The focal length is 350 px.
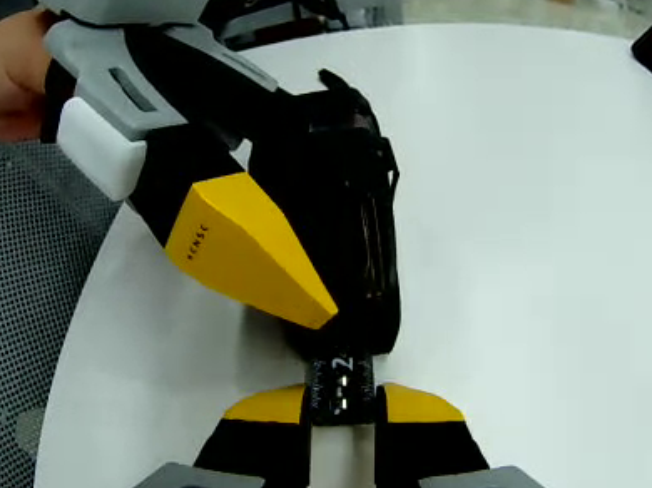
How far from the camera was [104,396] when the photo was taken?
0.468ft

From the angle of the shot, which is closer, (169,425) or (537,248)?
(169,425)

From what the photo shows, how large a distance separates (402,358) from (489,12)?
3.03 metres

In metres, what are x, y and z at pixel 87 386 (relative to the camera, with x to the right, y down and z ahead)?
(-0.127, 0.079, 0.146)

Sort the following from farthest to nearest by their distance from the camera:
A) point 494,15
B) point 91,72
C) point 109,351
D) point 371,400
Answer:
1. point 494,15
2. point 109,351
3. point 371,400
4. point 91,72

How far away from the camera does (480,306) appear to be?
14.8 centimetres

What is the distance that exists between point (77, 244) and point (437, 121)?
290 mm

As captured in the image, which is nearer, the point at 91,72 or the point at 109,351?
the point at 91,72

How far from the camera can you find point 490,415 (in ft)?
0.39

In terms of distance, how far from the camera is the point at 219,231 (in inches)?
3.89

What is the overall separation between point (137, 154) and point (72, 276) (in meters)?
0.20

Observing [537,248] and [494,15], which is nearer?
[537,248]

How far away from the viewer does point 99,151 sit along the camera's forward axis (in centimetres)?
8.3

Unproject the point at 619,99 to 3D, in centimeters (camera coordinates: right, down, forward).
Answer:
(28.5, -13.3, 23.4)

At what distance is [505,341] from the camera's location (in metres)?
0.14

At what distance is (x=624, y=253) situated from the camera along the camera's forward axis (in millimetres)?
145

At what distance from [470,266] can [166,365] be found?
0.15 m

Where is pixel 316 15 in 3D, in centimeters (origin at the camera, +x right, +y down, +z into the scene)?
(-3.2, -60.2, 80.0)

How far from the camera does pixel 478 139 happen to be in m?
0.22

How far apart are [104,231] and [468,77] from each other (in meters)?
0.34

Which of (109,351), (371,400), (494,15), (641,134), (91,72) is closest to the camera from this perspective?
(91,72)

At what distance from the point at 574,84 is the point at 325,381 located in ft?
1.12

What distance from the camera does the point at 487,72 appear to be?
10.94 inches
